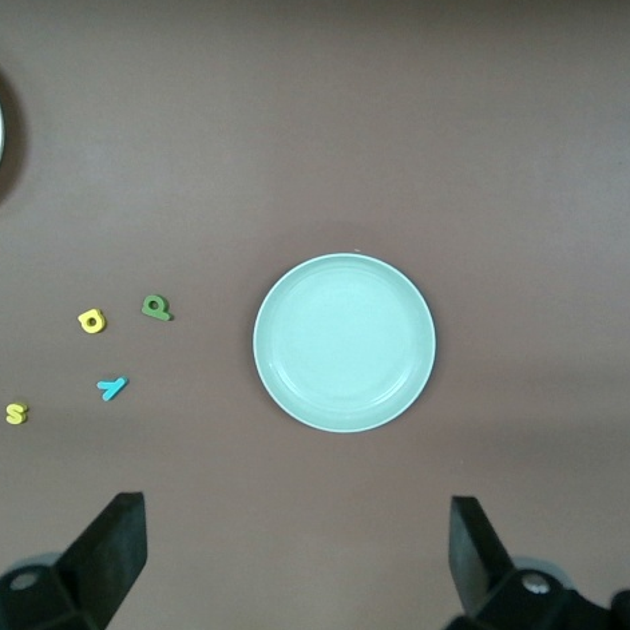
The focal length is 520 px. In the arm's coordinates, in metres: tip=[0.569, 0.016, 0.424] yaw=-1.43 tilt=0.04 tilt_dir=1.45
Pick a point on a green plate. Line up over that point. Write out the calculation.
Green plate: pixel (343, 336)
Spot straight below the gripper: (336, 332)
Gap right in the image ≈ 0.007 m
Gap up in the image ≈ -0.005 m
Image right, in the arm's axes = (cos(yaw), sin(yaw)) = (cos(-1.43), sin(-1.43)) = (0.140, -0.990)
Image up, in the arm's axes = (-sin(yaw), cos(yaw)) = (0.990, 0.140)
Move = gap right × image right + gap up × image up = 0.007 × (0.140, -0.990) + (-0.005) × (0.990, 0.140) = (-0.004, -0.008) m
Goal = tip + move = (0.569, 0.016) + (-0.004, -0.008) = (0.565, 0.008) m
Length of the move = √((-0.004)² + (-0.008)²) = 0.009 m
Already lined up (within 0.02 m)? 0.009 < 0.02, so yes
